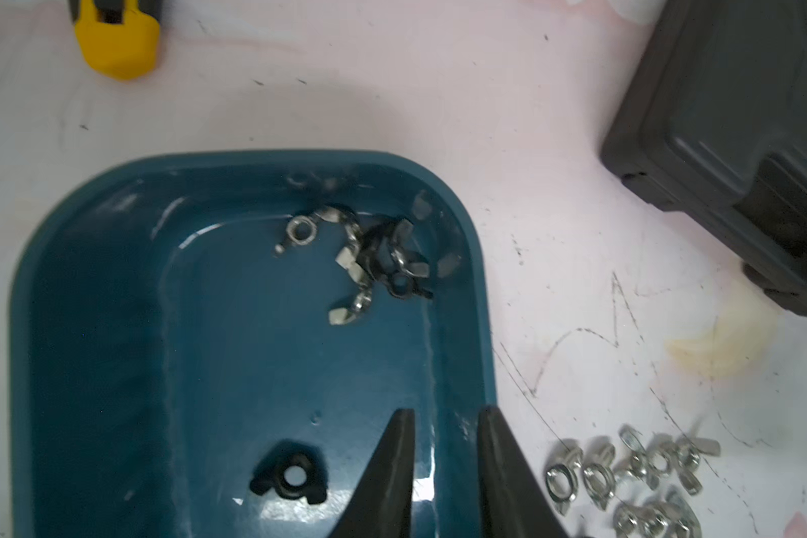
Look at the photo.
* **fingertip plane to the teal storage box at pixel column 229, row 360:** 71 mm
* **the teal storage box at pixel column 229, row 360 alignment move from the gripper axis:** left by 116 mm and down by 49 mm
